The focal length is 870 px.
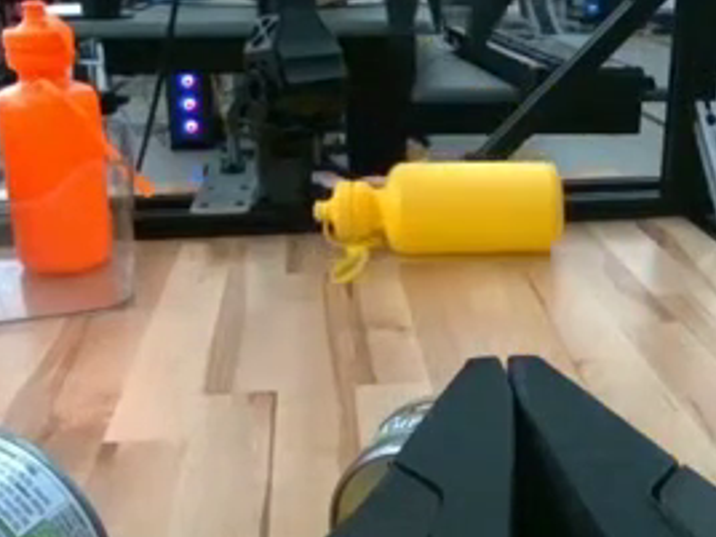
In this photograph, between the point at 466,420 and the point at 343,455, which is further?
the point at 343,455

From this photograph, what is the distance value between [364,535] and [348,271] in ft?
1.983

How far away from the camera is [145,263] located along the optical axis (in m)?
0.703

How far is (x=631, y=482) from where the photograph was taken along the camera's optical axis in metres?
0.071

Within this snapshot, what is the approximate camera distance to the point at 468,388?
0.094 meters

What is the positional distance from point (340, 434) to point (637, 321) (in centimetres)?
23.3

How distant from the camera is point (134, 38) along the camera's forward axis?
3.268ft

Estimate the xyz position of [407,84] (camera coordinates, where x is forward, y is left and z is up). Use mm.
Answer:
(1085, -64, 233)

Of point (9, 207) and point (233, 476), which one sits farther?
point (9, 207)

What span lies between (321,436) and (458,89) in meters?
0.732

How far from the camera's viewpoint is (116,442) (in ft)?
1.498

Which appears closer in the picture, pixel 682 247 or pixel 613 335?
pixel 613 335

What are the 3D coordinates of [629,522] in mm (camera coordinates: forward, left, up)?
(65, -21, -19)

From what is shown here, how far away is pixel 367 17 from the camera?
1113 mm

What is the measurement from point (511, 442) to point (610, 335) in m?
0.498

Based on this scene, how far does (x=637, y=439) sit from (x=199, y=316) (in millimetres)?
536

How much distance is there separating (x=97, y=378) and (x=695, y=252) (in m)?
0.466

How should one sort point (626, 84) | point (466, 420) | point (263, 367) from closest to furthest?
1. point (466, 420)
2. point (263, 367)
3. point (626, 84)

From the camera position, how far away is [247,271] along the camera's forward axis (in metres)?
0.679

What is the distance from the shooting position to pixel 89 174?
0.602 meters

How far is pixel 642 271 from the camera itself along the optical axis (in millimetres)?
654

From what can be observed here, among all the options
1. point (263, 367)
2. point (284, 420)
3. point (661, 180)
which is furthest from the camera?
point (661, 180)

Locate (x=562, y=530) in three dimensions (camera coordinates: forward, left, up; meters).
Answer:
(0.075, -0.018, -0.023)
